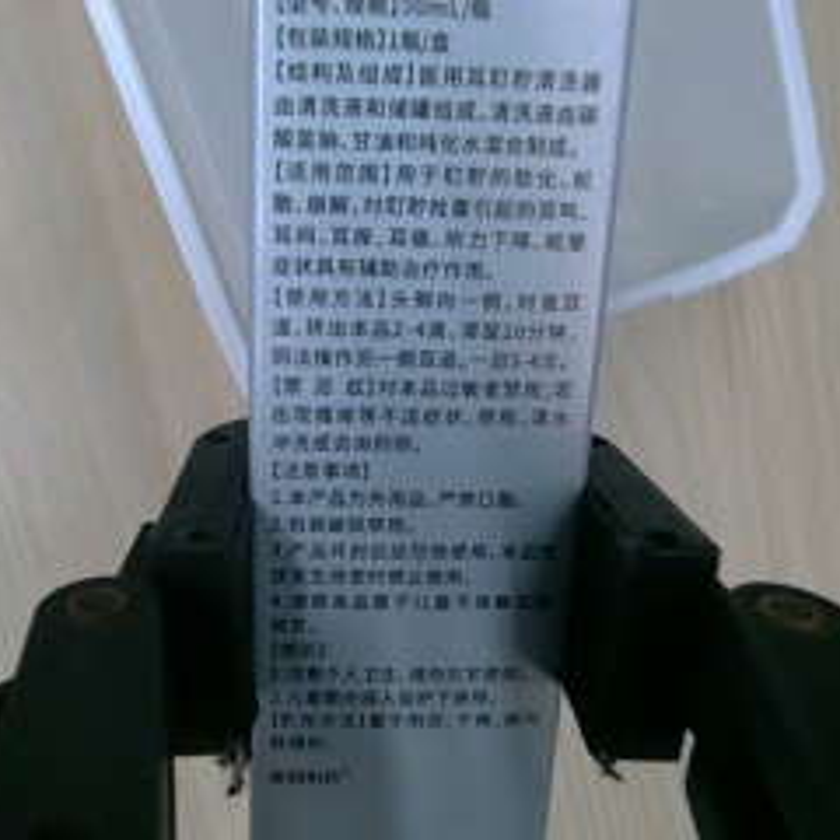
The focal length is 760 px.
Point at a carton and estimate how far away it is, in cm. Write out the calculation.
Position in the image: (439, 330)
Endpoints: (248, 417), (588, 421)
Apparent size = √((588 - 248)² + (421 - 417)²) = 340 px
Physical size ≈ 3.6 cm
Depth = focal length × physical size / apparent size = 760 × 3.6 / 340 = 8.0 cm
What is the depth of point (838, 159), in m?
0.347
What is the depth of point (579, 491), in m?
0.083
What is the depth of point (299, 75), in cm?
7.2
